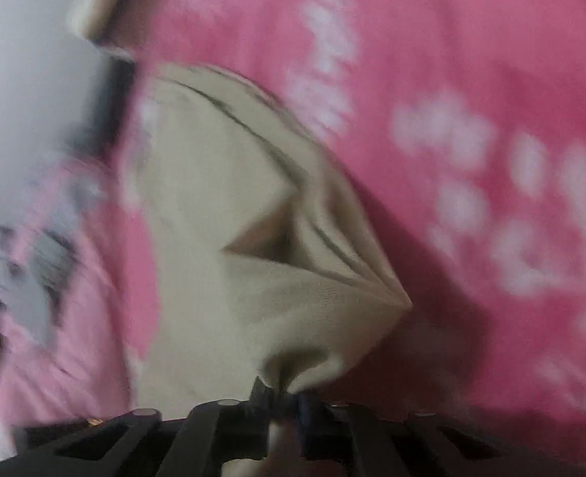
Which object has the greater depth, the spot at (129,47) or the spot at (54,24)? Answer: The spot at (54,24)
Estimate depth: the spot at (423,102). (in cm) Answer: 16.1 cm
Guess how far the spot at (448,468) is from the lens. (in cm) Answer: 5.8 cm
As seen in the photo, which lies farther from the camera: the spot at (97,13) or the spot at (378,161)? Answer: The spot at (97,13)
